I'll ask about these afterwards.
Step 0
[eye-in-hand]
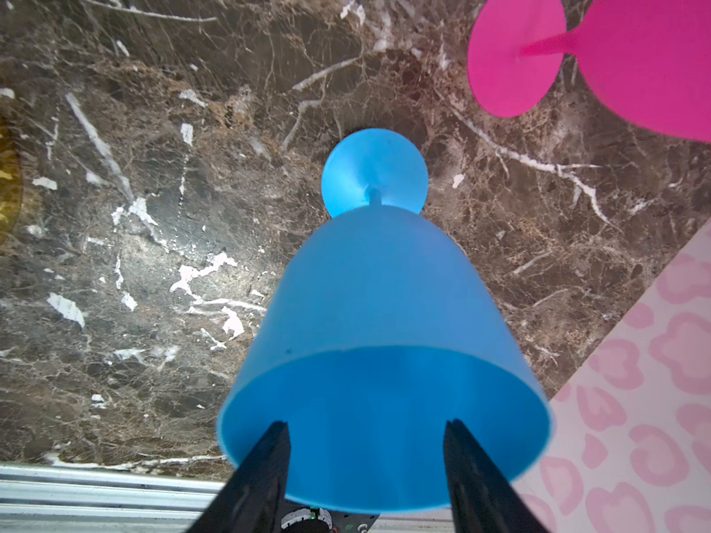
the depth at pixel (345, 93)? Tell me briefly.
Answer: Roughly 19.3 centimeters.
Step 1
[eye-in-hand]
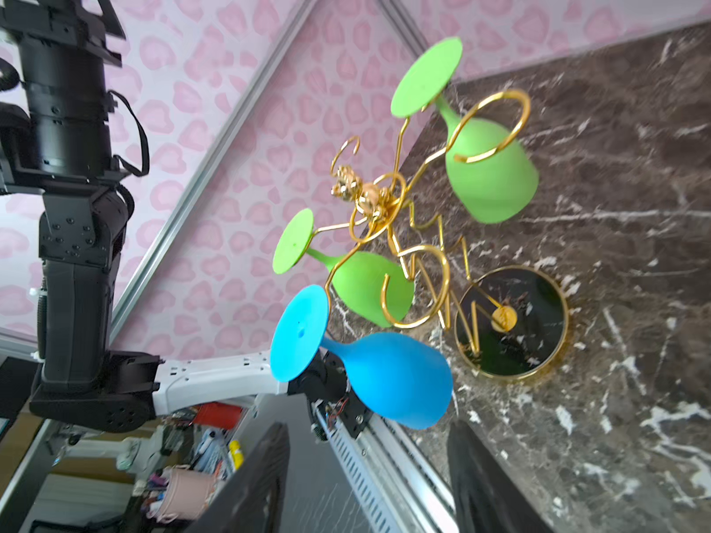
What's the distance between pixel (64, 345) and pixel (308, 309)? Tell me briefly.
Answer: Approximately 33.6 centimeters.
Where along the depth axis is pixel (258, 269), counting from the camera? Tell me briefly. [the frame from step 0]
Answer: Approximately 23.0 centimeters.
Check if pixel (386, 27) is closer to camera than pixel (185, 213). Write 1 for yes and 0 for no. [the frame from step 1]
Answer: 0
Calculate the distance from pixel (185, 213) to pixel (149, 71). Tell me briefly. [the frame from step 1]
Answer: Close to 26.1 centimeters.
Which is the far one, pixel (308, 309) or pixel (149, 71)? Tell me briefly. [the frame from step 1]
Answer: Looks like pixel (149, 71).
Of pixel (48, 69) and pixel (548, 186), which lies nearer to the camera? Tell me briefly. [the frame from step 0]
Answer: Closer: pixel (48, 69)
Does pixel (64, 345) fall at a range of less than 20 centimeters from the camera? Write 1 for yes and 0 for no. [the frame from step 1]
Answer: 0
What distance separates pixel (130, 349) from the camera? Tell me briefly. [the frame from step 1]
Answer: Maybe 71.3 centimeters.
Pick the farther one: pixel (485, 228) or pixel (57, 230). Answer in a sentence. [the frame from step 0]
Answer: Pixel (485, 228) is the more distant one.
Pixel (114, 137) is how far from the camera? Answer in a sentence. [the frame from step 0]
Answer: The camera is 18.0 centimeters from pixel (114, 137).
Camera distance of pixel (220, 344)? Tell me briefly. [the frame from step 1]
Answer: Approximately 80.8 centimeters.
